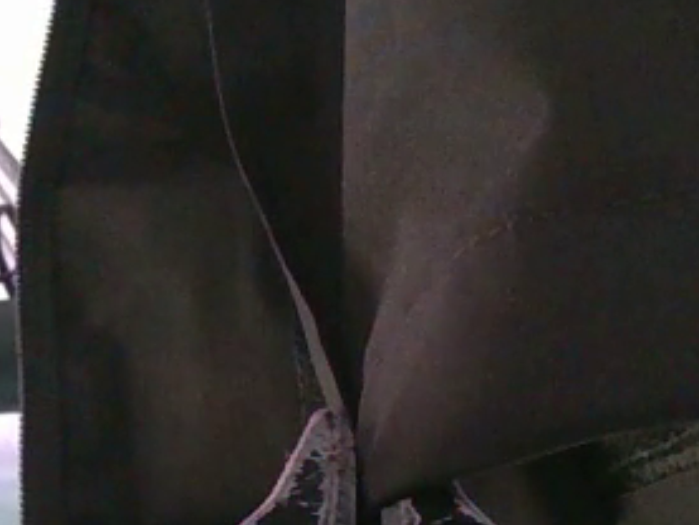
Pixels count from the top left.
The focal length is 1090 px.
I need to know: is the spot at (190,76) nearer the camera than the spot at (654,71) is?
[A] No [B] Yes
A
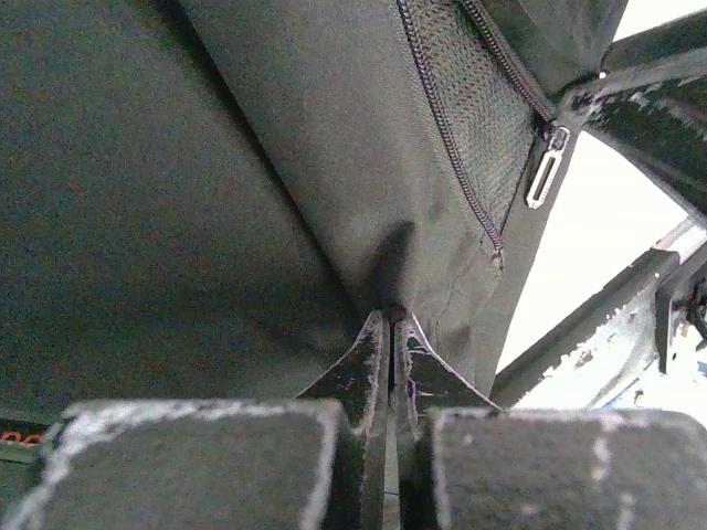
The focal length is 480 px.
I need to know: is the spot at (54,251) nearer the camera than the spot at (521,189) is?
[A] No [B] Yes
B
